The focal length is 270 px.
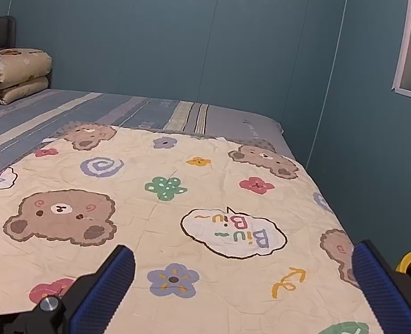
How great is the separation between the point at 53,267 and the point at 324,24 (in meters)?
1.922

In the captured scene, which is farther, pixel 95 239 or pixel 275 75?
pixel 275 75

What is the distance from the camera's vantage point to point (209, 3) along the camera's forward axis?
157.4 centimetres

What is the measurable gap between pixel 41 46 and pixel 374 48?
7.617 feet

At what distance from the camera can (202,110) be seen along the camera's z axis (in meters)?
1.630

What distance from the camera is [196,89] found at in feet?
5.938

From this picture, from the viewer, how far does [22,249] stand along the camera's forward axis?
0.367 m

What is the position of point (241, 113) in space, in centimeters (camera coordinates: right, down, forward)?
(23.1, -35.0, 172.7)

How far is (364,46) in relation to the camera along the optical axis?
3.930 ft

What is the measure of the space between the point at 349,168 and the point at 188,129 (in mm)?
829

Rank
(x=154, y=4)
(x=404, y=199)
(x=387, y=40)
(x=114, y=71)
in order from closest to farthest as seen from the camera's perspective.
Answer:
(x=404, y=199) → (x=387, y=40) → (x=154, y=4) → (x=114, y=71)

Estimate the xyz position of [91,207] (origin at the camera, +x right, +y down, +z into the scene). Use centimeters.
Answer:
(-23.5, 8.1, 51.5)

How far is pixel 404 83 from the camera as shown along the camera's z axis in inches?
34.67

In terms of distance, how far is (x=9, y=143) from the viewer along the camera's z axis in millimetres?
818

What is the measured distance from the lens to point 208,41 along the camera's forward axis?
5.505 ft

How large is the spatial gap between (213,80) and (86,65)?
965 millimetres

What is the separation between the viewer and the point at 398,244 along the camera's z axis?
0.752m

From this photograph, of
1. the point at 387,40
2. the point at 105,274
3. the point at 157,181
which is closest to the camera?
the point at 105,274

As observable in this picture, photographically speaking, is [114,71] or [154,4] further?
[114,71]

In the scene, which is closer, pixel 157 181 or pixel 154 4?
pixel 157 181

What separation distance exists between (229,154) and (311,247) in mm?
414

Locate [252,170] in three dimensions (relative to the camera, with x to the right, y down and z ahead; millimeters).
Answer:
(129, 11, 737)

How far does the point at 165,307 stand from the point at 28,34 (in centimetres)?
239.0
